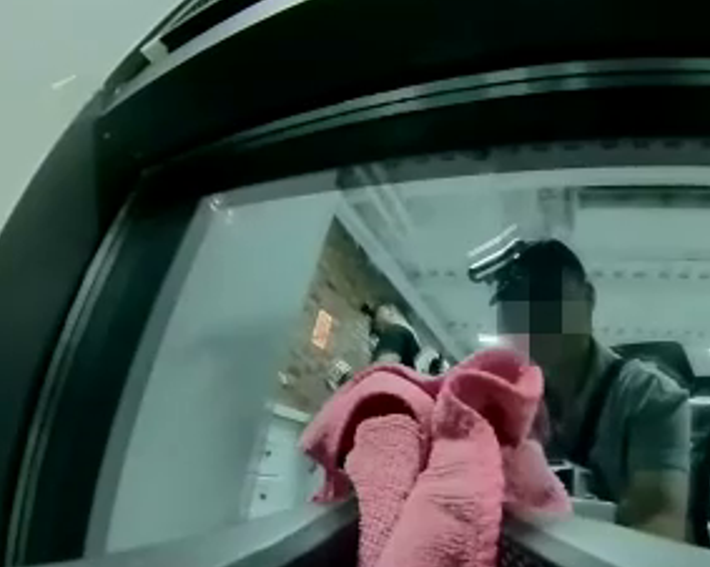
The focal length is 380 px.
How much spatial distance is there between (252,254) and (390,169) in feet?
1.147

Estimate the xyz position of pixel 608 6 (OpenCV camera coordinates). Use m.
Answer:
(0.122, -0.148, 0.146)

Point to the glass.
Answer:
(686, 244)

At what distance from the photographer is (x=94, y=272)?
37.7 centimetres

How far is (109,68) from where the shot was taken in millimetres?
365

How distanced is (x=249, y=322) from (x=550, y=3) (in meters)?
0.552

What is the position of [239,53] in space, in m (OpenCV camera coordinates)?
(-0.084, -0.160, 0.249)

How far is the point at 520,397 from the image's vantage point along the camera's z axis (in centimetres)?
9.9

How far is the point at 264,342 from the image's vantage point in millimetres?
631

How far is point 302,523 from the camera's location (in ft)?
0.252

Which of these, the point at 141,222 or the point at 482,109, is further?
the point at 141,222

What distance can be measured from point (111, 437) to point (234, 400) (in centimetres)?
20.5

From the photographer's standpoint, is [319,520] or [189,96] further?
[189,96]

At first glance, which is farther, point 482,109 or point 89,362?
point 89,362

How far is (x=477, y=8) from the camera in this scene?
176 millimetres

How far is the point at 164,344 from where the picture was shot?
0.455 m

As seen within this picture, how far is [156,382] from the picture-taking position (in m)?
0.442

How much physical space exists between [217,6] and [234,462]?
0.581 m
